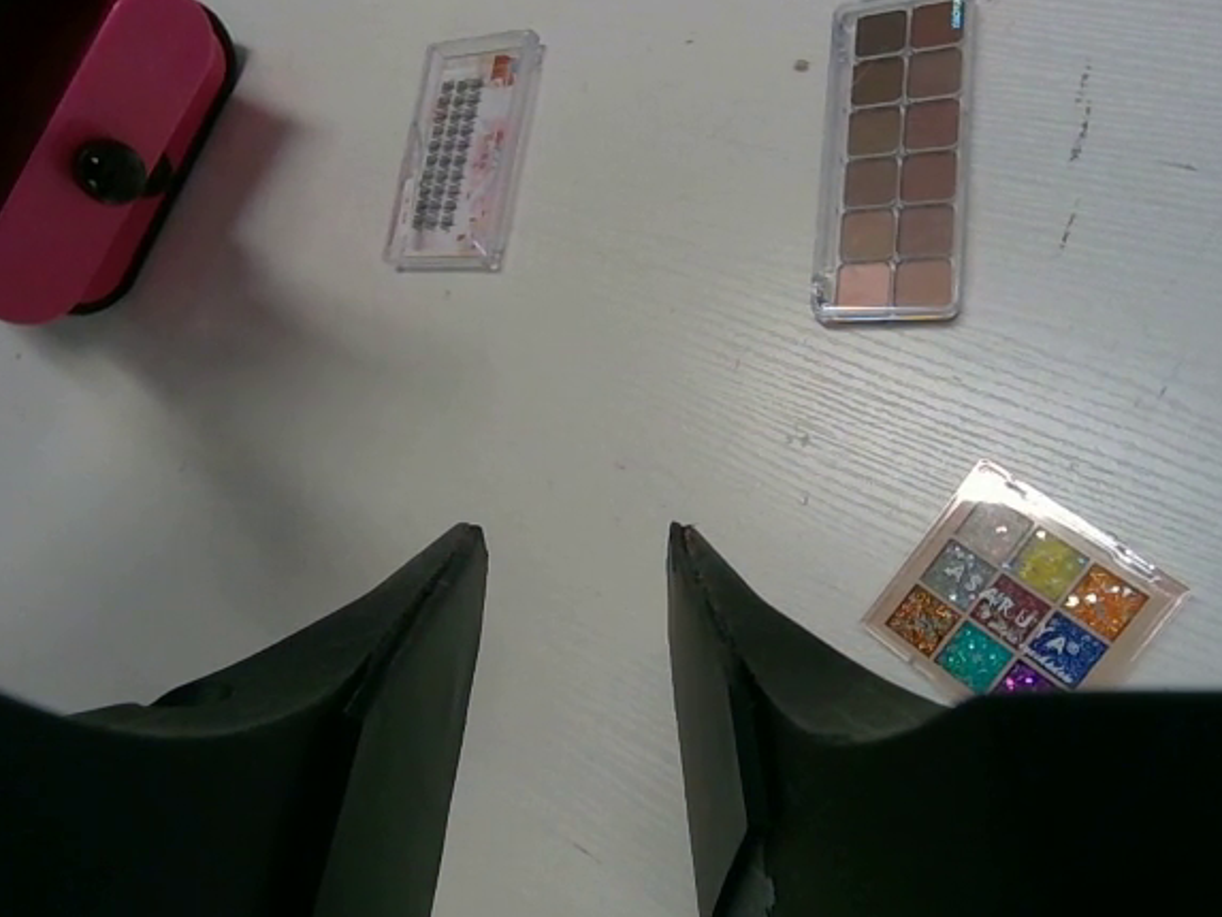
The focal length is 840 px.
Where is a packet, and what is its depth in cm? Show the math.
Pixel: (465, 152)
Endpoints: (442, 269), (486, 36)
Size in the image = √((486 − 442)² + (269 − 36)²) = 237 px
Actual size ≈ 12.3 cm
Depth = focal length × actual size / size in the image = 840 × 12.3 / 237 = 43.6 cm
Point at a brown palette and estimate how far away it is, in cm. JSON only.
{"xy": [901, 158], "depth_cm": 31.6}
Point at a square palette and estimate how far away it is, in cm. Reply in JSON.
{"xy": [1024, 606], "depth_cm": 26.9}
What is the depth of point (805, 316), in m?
0.322
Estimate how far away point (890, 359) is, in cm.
30.5
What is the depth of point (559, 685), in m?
0.339
